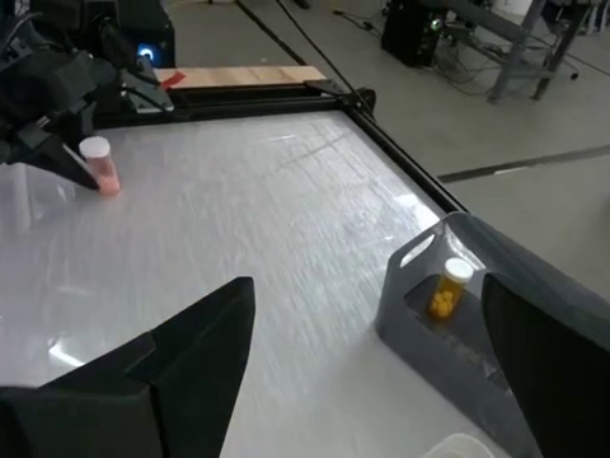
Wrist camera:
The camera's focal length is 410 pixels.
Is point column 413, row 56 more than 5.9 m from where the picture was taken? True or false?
false

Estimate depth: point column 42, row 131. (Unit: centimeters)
40.2 cm, roughly.

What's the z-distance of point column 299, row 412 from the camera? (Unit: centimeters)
It's about 31.5 cm away.

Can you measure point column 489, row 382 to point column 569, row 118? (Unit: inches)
My estimate is 143.3 in.

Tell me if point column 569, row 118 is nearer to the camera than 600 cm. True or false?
true

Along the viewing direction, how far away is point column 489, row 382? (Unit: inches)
About 11.3 in.

